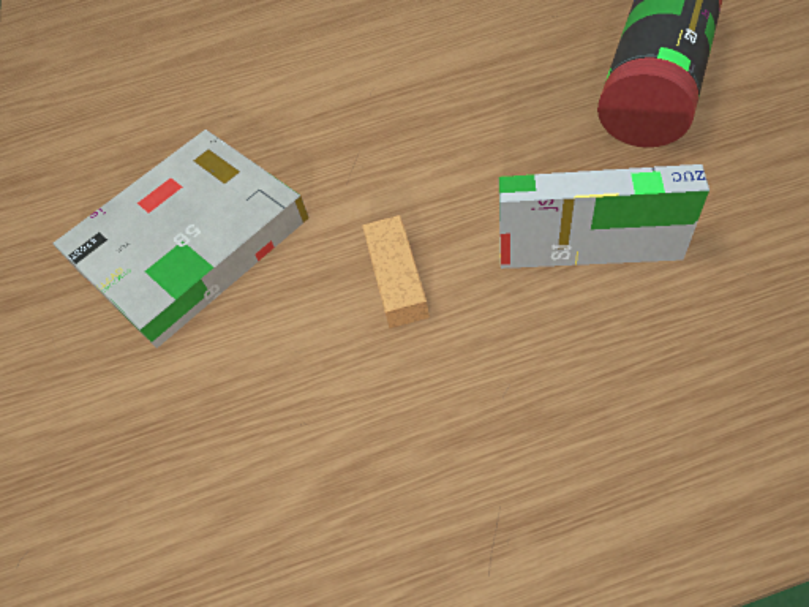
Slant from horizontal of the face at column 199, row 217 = 0°
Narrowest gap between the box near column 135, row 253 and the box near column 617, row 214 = 12.3 centimeters
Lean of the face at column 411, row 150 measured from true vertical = 90°
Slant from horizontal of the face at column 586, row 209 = 90°
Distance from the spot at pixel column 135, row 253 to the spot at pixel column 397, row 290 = 16.3 centimeters
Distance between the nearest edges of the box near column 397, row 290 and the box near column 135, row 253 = 4.5 centimeters
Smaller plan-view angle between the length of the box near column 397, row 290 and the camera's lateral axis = 77°
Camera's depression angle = 57°
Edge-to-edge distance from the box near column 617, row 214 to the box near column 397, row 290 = 4.8 centimeters
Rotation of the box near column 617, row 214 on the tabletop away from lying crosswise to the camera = 2°
